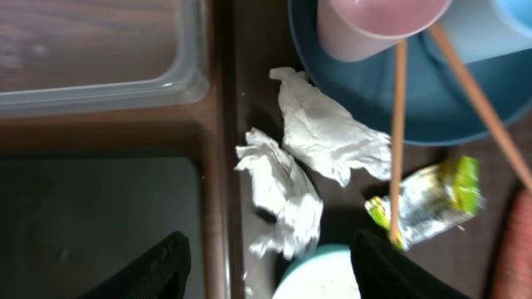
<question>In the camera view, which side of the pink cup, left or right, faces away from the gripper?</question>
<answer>Right</answer>
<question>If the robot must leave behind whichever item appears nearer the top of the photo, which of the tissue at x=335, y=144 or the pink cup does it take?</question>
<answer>The tissue</answer>
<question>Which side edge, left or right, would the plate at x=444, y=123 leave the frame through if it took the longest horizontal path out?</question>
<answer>Left</answer>
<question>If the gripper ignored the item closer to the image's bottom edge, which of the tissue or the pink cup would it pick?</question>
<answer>The pink cup</answer>
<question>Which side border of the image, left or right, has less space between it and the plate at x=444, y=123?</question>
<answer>Right</answer>
